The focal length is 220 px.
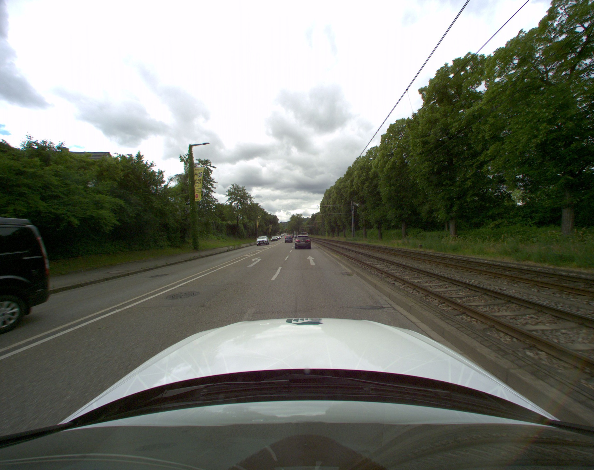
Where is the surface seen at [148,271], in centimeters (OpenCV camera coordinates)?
(-769, 189, 1120)

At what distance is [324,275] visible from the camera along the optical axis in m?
8.33

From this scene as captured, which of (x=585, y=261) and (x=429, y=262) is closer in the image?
(x=585, y=261)

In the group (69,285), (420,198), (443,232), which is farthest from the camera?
(420,198)

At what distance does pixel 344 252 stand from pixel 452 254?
8.29 meters

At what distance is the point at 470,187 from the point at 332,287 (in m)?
16.2

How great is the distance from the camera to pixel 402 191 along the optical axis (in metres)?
26.2

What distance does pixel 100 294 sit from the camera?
6553 millimetres

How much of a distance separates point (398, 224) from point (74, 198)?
105 feet

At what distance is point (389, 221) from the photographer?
33.7 metres

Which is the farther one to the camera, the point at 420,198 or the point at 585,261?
the point at 420,198

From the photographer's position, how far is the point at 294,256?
16.2m

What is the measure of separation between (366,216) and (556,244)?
31.9 metres

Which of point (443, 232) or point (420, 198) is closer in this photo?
point (443, 232)

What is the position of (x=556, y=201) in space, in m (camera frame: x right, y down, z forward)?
(13.12, -1.61, 11.40)

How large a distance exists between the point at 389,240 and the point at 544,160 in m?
17.0

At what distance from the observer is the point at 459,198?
17.6 metres

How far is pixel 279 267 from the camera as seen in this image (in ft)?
34.2

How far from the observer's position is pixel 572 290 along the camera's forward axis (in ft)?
18.5

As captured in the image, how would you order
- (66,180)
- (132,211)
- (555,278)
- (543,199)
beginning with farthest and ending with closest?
(132,211) → (543,199) → (66,180) → (555,278)

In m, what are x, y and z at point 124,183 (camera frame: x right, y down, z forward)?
(-12.37, -3.46, 15.56)

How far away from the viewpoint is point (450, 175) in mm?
17500

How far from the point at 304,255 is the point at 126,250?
1269 cm
